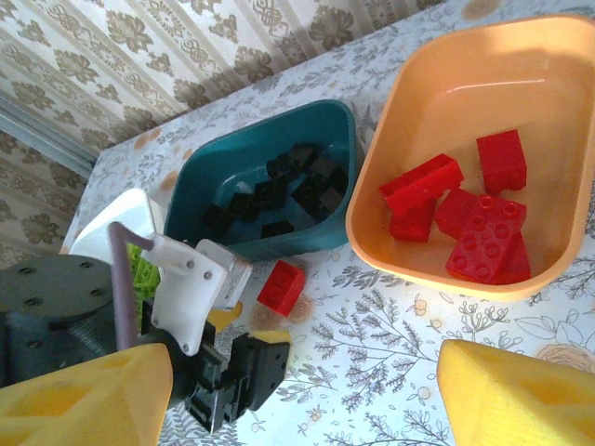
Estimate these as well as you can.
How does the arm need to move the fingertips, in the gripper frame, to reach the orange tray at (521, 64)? 8.2 inches to the right, 2.5 inches up, 11.7 inches forward.
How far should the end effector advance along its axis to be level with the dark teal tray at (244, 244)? 9.6 inches.
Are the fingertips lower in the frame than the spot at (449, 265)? Yes.
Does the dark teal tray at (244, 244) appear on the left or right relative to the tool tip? Left.
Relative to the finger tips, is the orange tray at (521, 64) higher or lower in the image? Higher.
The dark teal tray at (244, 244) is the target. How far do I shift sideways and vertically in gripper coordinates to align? 2.1 inches to the left, 3.8 inches down.
